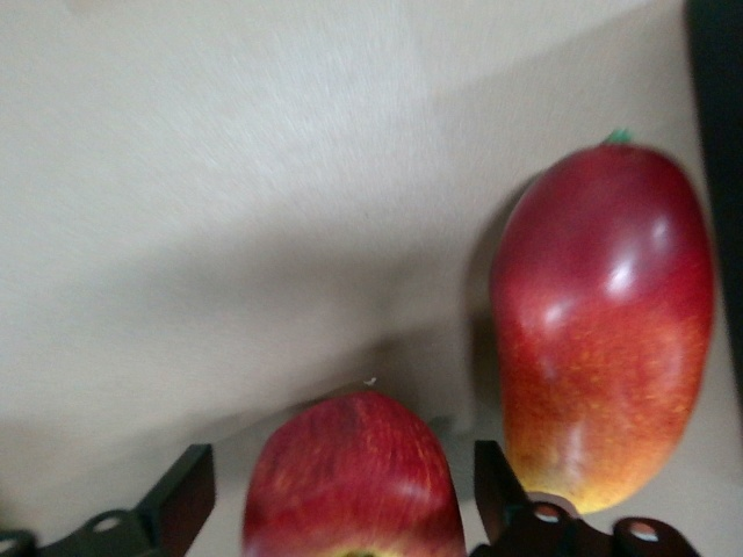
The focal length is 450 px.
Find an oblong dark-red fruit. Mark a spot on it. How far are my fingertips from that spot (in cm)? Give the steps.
Where the fingertips would meet: at (346, 453), depth ≈ 16.4 cm
Oblong dark-red fruit: at (604, 326), depth ≈ 12.0 cm
Ahead = object depth - fingertip depth = 12.0 - 16.4 = -4.4 cm
Right of the fingertips ≈ 7.2 cm
Down from the fingertips ≈ -5.1 cm
Total distance = sqrt(ahead^2 + right^2 + down^2) = sqrt((-4.4)^2 + 7.2^2 + (-5.1)^2) = 9.9 cm
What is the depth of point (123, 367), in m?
0.16
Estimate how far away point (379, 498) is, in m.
0.12
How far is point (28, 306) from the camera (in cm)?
15.4
